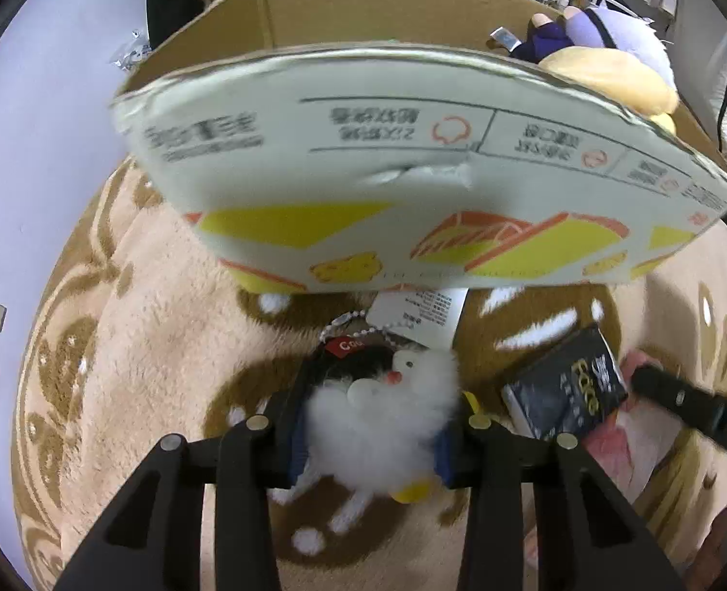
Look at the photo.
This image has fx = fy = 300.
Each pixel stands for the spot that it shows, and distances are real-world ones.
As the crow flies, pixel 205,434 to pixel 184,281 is eighty-five millimetres.
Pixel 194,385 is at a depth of one hundred thirty-three millimetres.
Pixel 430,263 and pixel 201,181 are eighty-three millimetres apart.
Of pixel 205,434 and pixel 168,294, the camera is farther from pixel 168,294.
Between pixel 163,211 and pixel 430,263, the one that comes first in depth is pixel 430,263.
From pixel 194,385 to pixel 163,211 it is one hundred twenty-six millimetres.
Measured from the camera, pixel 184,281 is one hundred forty-nine millimetres away.
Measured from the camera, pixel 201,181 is sixty millimetres away.
